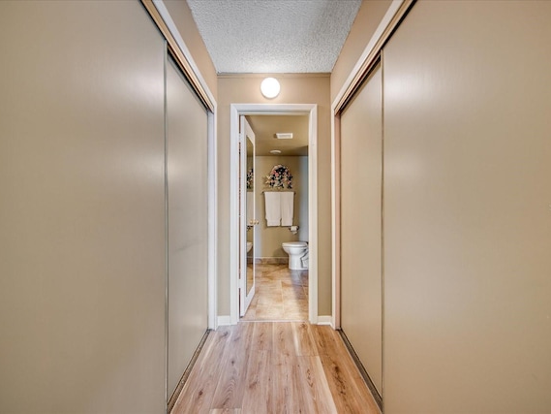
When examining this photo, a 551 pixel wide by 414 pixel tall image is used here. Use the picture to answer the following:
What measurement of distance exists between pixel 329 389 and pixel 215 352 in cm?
91

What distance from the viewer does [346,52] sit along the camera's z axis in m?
2.10

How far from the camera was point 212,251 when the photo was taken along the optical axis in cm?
242

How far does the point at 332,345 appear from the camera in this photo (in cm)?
224

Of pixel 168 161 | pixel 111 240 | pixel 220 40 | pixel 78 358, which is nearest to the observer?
pixel 78 358

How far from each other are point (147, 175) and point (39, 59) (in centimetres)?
60

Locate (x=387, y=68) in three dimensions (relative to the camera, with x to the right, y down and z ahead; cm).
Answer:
(58, -72, 140)

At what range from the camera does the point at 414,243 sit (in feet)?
3.74

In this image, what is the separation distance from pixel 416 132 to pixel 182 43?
4.50ft

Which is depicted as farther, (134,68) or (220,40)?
(220,40)

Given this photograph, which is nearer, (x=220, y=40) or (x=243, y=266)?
(x=220, y=40)

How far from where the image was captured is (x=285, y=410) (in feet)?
4.97

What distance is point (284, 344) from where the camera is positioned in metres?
2.24

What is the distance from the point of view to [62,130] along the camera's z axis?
2.30 feet

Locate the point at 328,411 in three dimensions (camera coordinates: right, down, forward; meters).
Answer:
(0.30, 1.14, 1.51)

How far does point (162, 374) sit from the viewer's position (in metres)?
1.38

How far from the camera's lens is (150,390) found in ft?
4.12

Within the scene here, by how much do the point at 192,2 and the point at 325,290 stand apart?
8.24ft

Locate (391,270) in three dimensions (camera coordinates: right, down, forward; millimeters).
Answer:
(590, 325, 1371)

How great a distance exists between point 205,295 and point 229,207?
2.71 ft

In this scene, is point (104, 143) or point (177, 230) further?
point (177, 230)

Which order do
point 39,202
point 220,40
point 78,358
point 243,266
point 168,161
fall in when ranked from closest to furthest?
point 39,202, point 78,358, point 168,161, point 220,40, point 243,266

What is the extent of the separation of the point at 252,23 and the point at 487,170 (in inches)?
71.1
